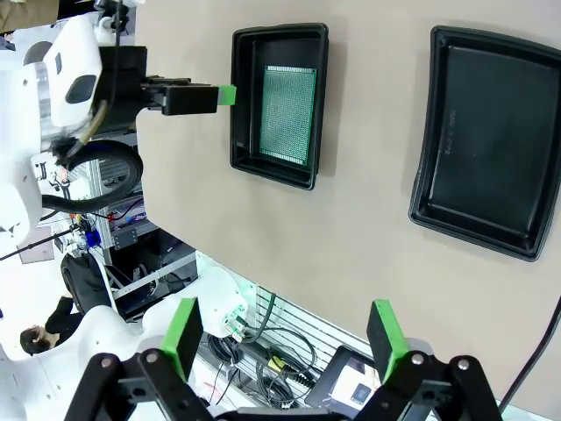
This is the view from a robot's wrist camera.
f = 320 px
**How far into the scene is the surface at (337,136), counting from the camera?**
34.9 centimeters

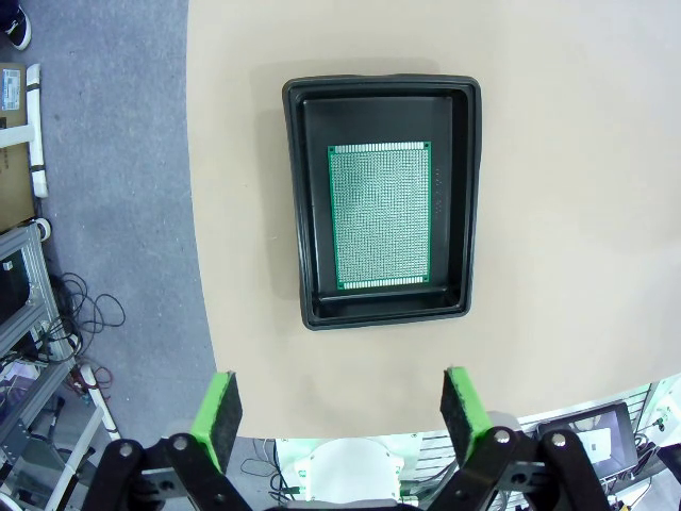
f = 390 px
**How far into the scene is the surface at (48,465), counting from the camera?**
133.9 centimeters

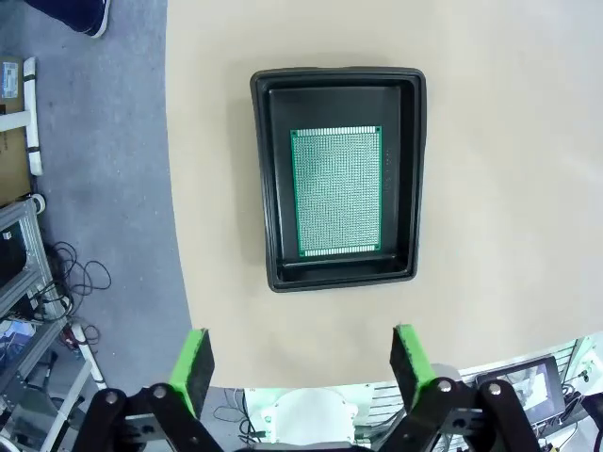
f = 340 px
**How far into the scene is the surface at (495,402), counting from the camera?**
8.8 centimeters

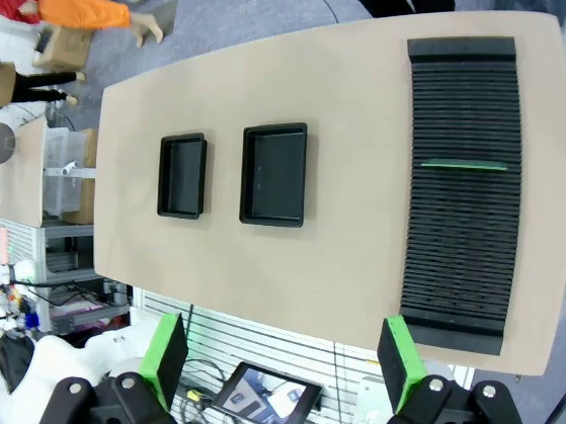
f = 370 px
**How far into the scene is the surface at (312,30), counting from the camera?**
65.7 centimeters

